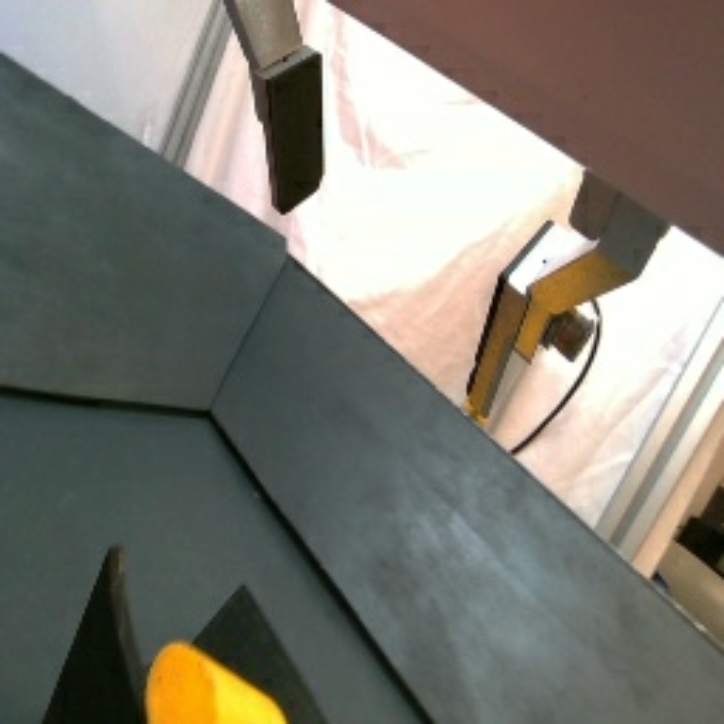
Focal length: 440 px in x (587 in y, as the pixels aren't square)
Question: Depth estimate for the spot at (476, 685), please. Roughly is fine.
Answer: 13 inches

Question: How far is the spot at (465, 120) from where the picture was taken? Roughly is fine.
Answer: 25 inches

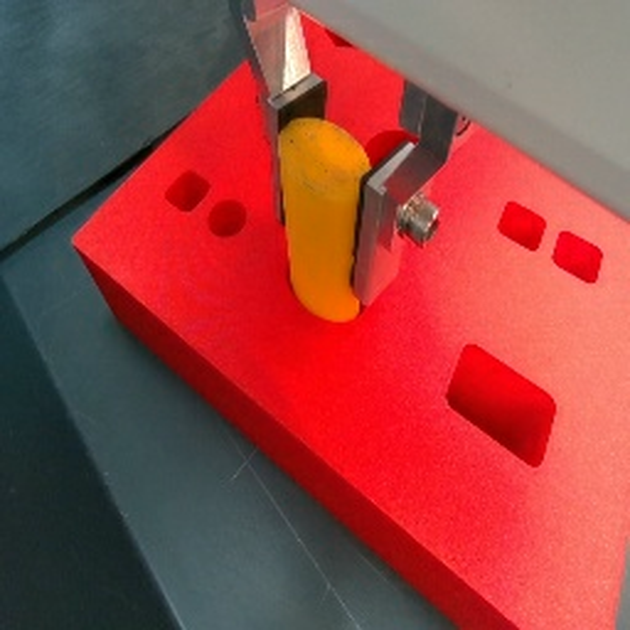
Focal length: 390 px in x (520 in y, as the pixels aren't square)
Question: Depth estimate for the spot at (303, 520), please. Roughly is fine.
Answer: 7 inches

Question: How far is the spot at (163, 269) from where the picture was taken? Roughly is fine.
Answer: 7 inches

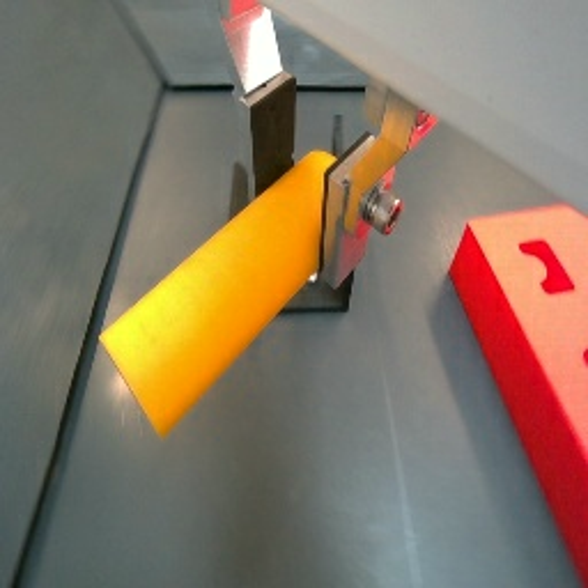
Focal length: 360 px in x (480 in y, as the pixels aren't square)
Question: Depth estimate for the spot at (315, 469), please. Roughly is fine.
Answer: 10 inches

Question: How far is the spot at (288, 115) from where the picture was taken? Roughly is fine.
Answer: 6 inches

